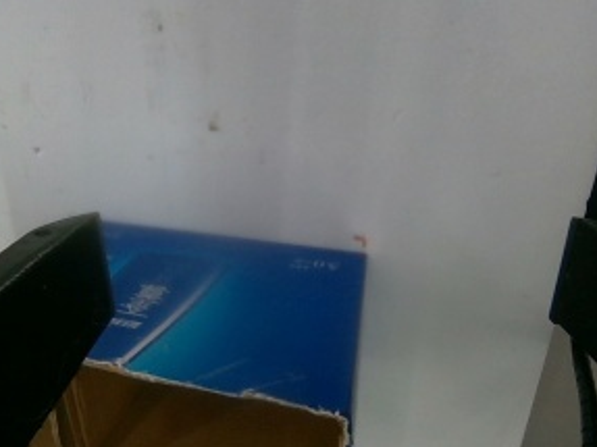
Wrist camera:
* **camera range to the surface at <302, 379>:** 8.3 inches
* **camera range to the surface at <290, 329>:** 9.7 inches
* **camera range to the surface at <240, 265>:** 12.3 inches
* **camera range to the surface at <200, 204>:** 13.8 inches
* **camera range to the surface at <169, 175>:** 13.6 inches
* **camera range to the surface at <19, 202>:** 15.0 inches
